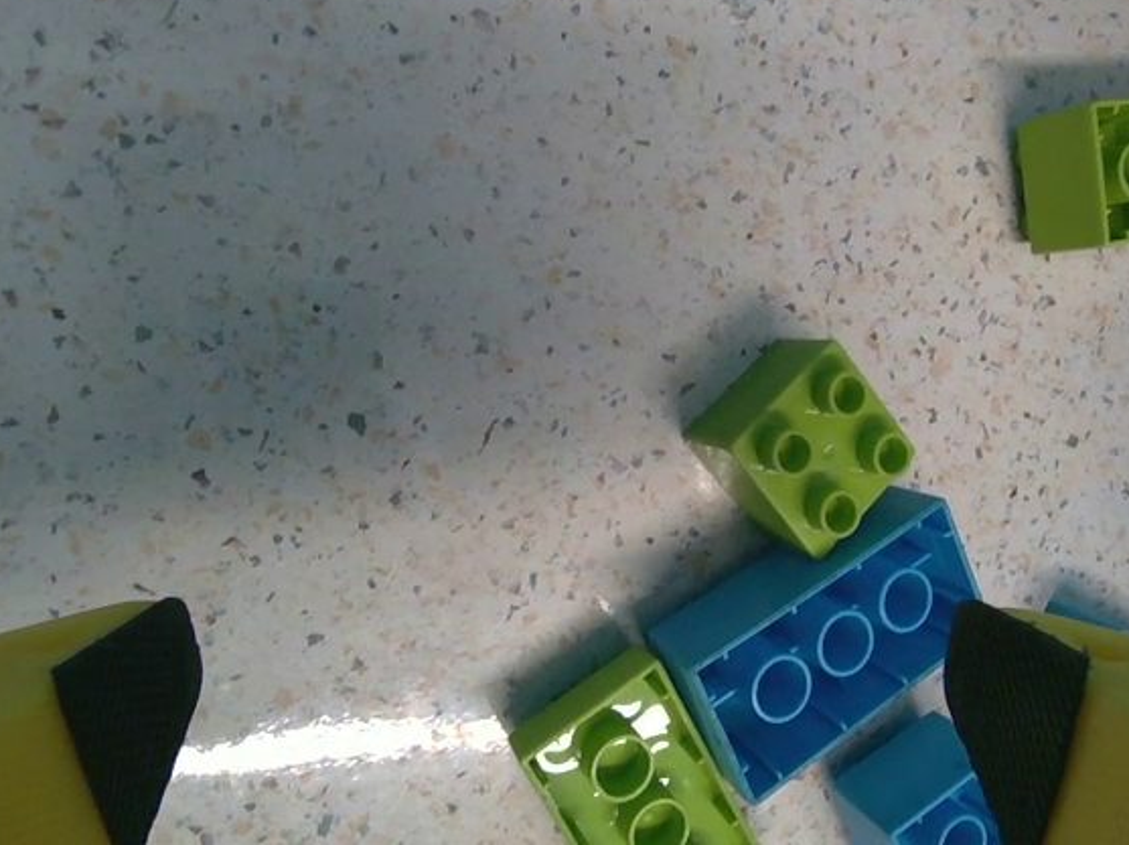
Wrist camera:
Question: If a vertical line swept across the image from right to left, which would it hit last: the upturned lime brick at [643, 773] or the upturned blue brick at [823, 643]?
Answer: the upturned lime brick

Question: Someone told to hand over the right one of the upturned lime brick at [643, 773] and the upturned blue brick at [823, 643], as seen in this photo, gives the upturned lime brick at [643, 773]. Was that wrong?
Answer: yes

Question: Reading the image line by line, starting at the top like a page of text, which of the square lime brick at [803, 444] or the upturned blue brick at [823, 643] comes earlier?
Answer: the square lime brick

